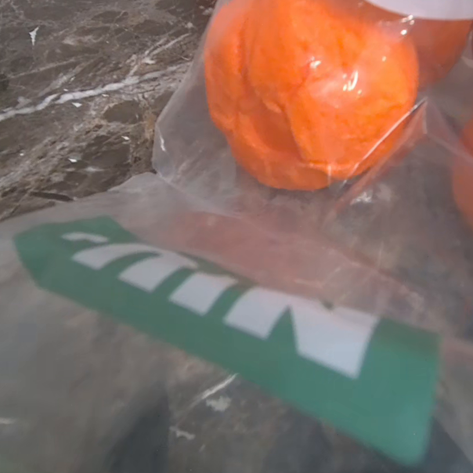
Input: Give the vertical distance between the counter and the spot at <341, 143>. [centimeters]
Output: Its height is 3.6 cm.
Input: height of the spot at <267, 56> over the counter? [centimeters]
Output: It's 5.4 cm up.
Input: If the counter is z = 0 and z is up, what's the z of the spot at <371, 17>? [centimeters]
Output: Its height is 6.2 cm.
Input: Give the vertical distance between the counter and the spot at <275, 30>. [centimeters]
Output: Its height is 5.9 cm.
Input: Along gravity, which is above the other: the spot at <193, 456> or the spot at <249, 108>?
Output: The spot at <249, 108> is higher.
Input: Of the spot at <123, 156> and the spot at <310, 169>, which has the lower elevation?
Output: It's the spot at <123, 156>.
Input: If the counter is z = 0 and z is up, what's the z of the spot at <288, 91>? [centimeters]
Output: Its height is 4.9 cm.
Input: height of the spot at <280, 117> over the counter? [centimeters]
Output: Its height is 4.2 cm.
